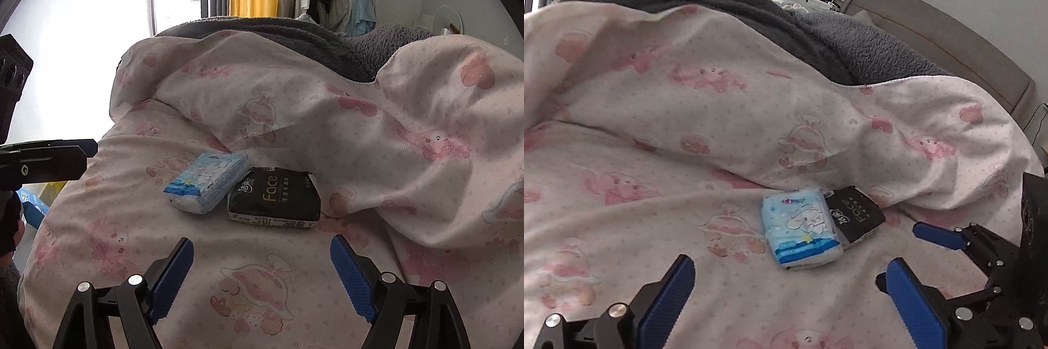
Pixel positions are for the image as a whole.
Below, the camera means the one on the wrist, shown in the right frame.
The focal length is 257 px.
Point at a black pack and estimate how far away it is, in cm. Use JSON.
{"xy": [856, 215], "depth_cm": 24.6}
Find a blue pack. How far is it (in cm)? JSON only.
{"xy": [802, 233], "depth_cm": 20.4}
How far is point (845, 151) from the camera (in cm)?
26.2
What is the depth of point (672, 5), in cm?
20.9
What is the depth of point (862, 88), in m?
0.33
